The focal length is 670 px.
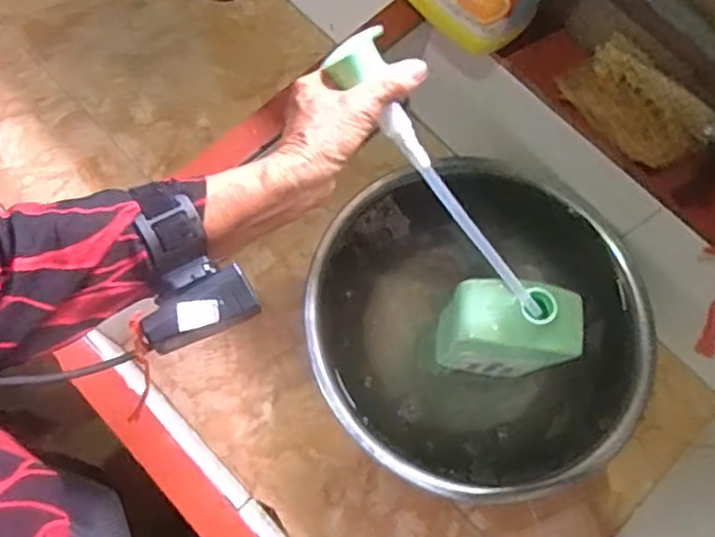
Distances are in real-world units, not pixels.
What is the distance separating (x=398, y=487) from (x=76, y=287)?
0.448m

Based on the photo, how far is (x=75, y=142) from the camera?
79.4cm

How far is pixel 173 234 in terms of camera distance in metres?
0.385

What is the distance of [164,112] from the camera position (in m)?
0.811

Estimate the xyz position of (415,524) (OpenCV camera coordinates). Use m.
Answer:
(0.057, 0.264, 0.697)

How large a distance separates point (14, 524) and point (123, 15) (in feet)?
2.483

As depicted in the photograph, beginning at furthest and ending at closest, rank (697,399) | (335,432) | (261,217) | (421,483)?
(697,399) > (335,432) > (421,483) > (261,217)

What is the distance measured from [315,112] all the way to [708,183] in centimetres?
43.1

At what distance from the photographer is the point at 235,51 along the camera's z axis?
853 millimetres

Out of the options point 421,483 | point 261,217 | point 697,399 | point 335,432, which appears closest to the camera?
point 261,217

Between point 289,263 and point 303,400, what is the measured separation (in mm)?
158

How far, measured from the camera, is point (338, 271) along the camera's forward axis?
2.243ft

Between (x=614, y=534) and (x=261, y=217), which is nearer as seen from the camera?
(x=261, y=217)

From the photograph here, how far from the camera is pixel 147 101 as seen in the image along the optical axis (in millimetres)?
814

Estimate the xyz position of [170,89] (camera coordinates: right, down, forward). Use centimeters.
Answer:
(-23.9, -22.7, 82.3)

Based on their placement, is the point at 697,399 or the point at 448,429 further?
the point at 697,399

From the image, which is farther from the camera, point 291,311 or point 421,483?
point 291,311

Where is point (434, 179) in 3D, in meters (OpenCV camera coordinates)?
(0.055, -0.065, 0.497)

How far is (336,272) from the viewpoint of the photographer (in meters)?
0.682

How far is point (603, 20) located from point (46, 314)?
554mm

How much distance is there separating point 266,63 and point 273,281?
28.8 centimetres

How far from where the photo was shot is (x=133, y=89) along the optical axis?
81.6 centimetres

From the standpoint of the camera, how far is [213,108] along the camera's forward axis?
0.819 meters
